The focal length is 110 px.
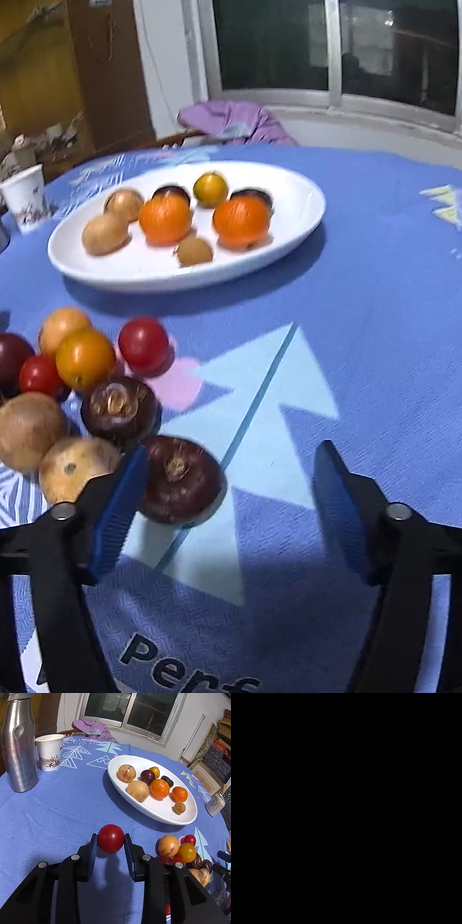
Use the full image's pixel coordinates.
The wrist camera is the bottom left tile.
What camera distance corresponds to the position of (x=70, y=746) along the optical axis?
0.335m

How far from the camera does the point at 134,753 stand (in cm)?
41.9

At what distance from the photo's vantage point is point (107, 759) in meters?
0.326

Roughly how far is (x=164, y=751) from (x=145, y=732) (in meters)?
0.361

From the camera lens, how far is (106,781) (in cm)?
25.1

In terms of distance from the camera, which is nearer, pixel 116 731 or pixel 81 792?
pixel 81 792

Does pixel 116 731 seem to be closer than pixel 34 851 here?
No

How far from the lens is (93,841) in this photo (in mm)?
102

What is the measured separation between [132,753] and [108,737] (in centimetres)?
57.5

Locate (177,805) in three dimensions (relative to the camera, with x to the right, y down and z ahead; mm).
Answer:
(144, -8, 225)

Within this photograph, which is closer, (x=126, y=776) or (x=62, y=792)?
(x=62, y=792)

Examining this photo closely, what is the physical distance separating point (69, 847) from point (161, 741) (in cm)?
160.7

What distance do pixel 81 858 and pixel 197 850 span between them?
10.30 inches

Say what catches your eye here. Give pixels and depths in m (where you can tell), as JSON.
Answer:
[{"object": "steel bottle", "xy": [19, 751]}, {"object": "paper cup", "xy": [49, 751], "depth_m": 0.187}, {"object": "white plate", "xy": [158, 812]}, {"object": "red tomato", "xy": [110, 839], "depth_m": 0.110}]

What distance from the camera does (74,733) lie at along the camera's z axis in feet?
3.121

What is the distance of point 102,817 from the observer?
184 mm

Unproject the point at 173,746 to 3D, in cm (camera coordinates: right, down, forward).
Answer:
(80.4, -83.9, 116.1)

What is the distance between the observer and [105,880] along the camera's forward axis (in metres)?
0.120
